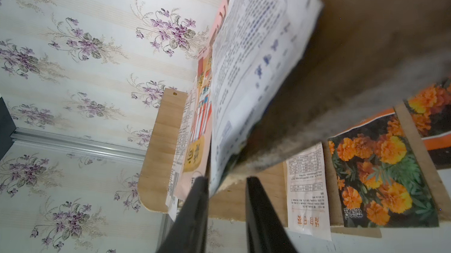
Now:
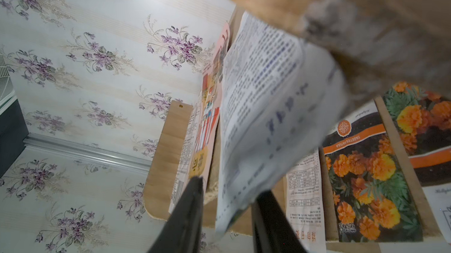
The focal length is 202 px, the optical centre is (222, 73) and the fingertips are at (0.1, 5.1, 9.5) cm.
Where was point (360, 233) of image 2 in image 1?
[367, 218]
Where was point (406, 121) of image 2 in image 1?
[419, 101]
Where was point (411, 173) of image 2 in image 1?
[425, 155]
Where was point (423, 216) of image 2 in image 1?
[438, 200]
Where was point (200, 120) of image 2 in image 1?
[195, 107]
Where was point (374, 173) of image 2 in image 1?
[383, 157]
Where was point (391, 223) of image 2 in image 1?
[402, 208]
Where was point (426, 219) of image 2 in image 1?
[441, 204]
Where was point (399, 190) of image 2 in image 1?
[410, 174]
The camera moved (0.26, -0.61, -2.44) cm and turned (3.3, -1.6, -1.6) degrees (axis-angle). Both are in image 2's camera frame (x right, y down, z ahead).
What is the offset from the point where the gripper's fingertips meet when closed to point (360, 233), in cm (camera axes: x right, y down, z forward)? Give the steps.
In image 1: (367, 218)
Lens distortion: small
With the camera's turn undone = (367, 218) rotated by (-3.3, 1.6, 1.6) degrees = (378, 244)
Disparity in x = 378 - 360 = 18 px
Pixels from centre = 378 - 222 = 156 px
Depth = (focal length * move right - pixels from centre * move ahead) / disparity = (202 * 0.26 - 156 * (-2.44)) / 18 = (52.52 - (-380.64)) / 18 = 433.16 / 18 = 24.1 cm
Right of the camera: about 16.4 cm
Down from the camera: about 17.9 cm
Offset = (right, down, depth) - fingertips = (16.4, 17.9, 24.1) - (0.1, 5.1, 9.5) = (16.3, 12.8, 14.6) cm
Is that point where the fingertips would close? no
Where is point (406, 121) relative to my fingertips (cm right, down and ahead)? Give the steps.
In image 1: (419, 101)
Lens distortion: small
With the camera's turn undone = (419, 101) rotated by (-3.3, 1.6, 1.6) degrees = (431, 120)
Disparity in x = 431 - 406 = 25 px
Pixels from centre = 431 - 222 = 209 px
Depth = (focal length * move right - pixels from centre * move ahead) / disparity = (202 * 0.26 - 209 * (-2.44)) / 25 = (52.52 - (-509.96)) / 25 = 562.48 / 25 = 22.5 cm
Right of the camera: about 20.6 cm
Down from the camera: about 5.1 cm
Offset = (right, down, depth) - fingertips = (20.6, 5.1, 22.5) - (0.1, 5.1, 9.5) = (20.5, 0.0, 13.0) cm
Is that point where the fingertips would close? no
